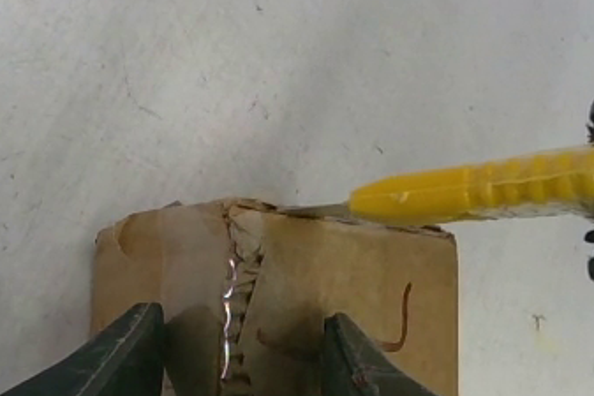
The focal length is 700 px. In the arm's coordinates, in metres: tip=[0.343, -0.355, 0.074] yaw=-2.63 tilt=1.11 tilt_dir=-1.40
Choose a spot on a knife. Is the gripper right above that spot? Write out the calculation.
Knife: pixel (531, 182)
Going straight down, the gripper lands at: (239, 326)
Offset right in the picture ≈ 0.014 m
Offset up in the picture ≈ 0.023 m
Picture right, in the arm's axes = (cos(yaw), sin(yaw)) = (cos(-2.63), sin(-2.63)) = (-0.872, -0.490)
Picture up, in the arm's axes = (-sin(yaw), cos(yaw)) = (0.490, -0.872)
Move = offset right * picture right + offset up * picture up = 0.014 * (-0.872, -0.490) + 0.023 * (0.490, -0.872) = (-0.001, -0.027) m
Goal = tip + move = (0.343, -0.355) + (-0.001, -0.027) = (0.342, -0.382) m
Distance to move = sqrt((-0.001)^2 + (-0.027)^2) = 0.027 m
Lined up (within 0.02 m)? 0.027 >= 0.02, so no
